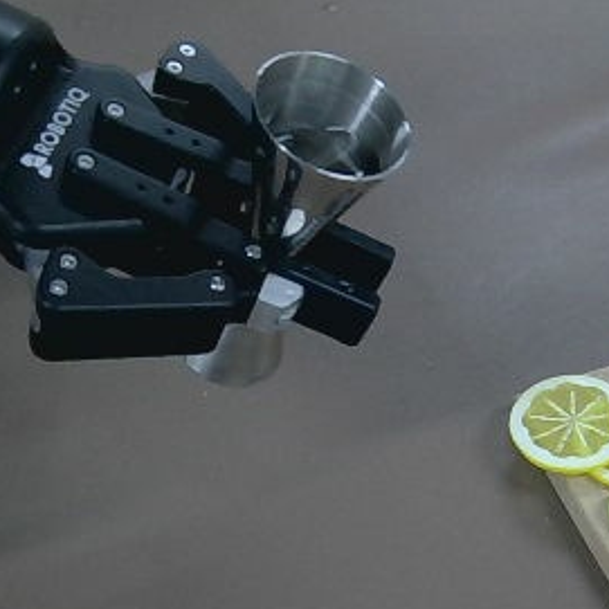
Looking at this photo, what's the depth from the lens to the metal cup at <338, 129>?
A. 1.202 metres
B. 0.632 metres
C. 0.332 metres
C
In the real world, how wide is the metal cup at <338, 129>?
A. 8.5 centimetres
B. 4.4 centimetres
B
